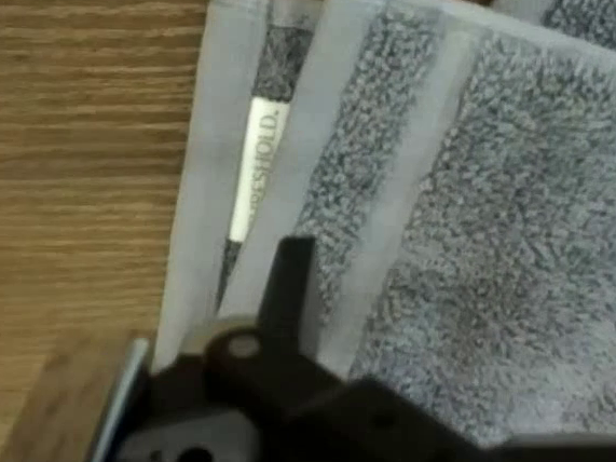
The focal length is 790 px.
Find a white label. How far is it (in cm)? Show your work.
Location: (264, 110)
Edges: (247, 232), (270, 100)
Size in the image = sqrt((270 - 247)**2 + (232 - 100)**2) = 134 px
Real size ~ 4.2 cm
Distance = focal length * real size / size in the image = 790 * 4.2 / 134 = 24.8 cm
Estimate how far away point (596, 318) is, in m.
0.27
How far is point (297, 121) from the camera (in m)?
0.23
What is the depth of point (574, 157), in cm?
24.2
